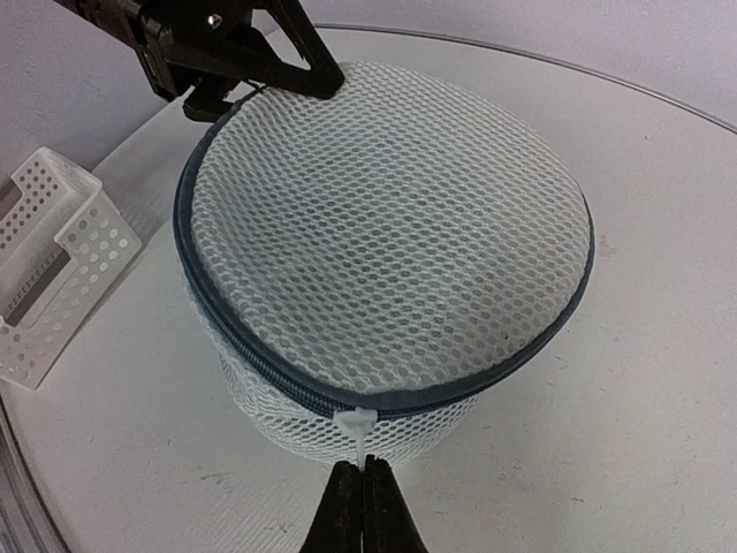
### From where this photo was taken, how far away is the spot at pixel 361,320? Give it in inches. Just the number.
4.3

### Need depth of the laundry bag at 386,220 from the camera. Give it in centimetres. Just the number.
13.0

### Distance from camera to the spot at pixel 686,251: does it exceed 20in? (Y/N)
N

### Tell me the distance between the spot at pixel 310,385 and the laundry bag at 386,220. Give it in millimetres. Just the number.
60

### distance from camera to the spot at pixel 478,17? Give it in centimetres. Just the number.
47.5

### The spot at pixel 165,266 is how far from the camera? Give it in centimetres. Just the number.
33.3

